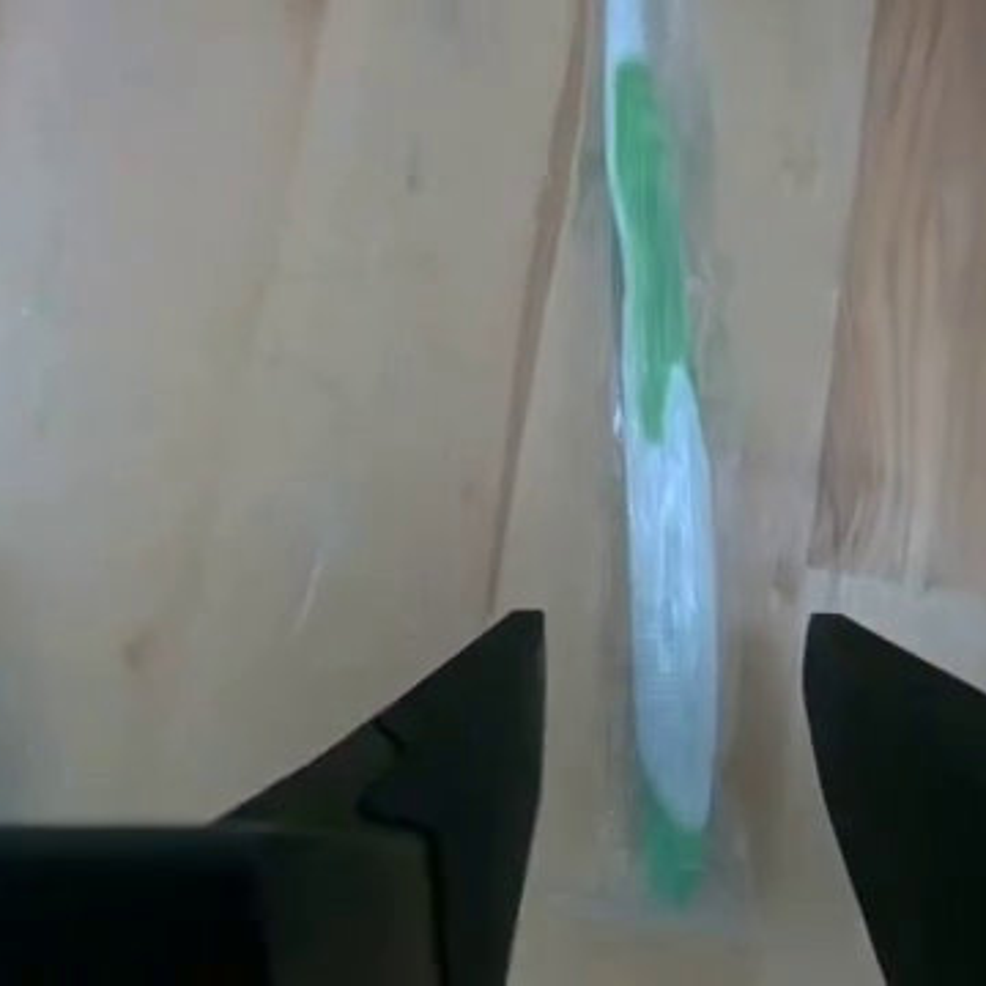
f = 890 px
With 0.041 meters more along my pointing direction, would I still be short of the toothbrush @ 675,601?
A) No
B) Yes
A) No
